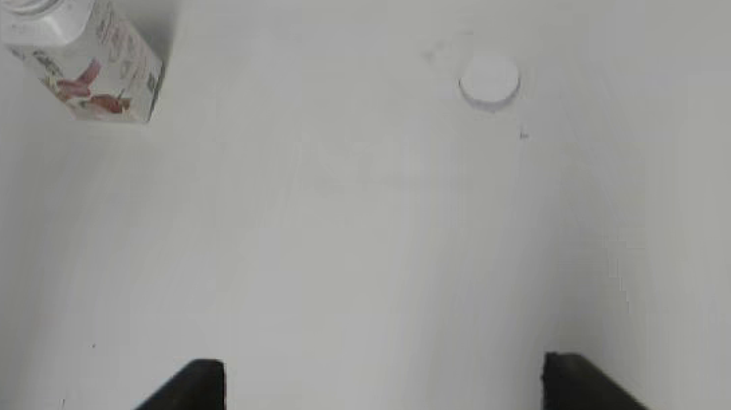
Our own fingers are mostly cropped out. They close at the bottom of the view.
In the wrist view, how should the gripper be shifted to sit in line with the bottle at (67,31)? Reply in plain English. -> Move 18.3 centimetres left and 3.8 centimetres up.
Range to the bottle at (67,31)? Reply in plain English. -> Roughly 39.8 centimetres from the viewpoint.
